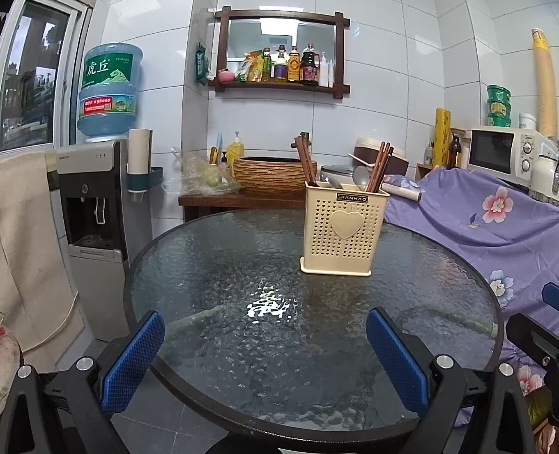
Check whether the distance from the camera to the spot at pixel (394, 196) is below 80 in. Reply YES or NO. YES
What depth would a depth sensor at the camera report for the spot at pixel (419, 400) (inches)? 2.2 in
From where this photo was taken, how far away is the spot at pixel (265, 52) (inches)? 44.3 in
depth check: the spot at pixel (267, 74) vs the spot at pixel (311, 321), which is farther the spot at pixel (267, 74)
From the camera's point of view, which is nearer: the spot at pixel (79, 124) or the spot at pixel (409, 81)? the spot at pixel (79, 124)
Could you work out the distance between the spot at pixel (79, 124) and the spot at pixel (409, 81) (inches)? 69.3 in
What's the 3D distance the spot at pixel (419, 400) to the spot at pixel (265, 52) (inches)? 57.9 in
